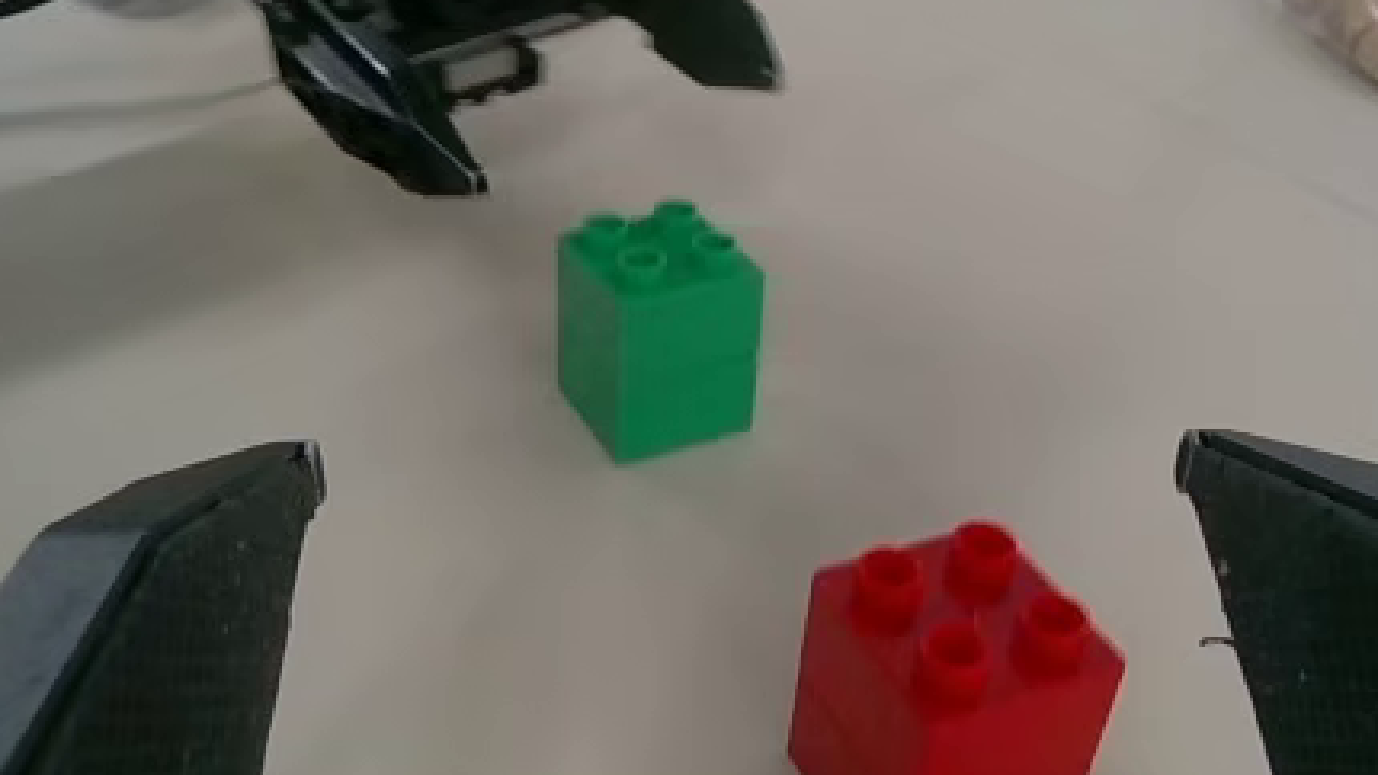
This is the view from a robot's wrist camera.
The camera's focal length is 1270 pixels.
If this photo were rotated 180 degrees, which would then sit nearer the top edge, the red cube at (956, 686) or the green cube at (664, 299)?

The red cube

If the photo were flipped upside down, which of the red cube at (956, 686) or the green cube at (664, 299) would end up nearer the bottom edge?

The green cube

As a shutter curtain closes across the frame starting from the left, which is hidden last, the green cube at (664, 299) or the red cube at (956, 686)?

The red cube

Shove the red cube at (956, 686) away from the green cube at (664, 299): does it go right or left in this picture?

Right

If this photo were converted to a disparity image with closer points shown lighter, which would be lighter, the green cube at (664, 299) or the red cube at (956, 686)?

The red cube

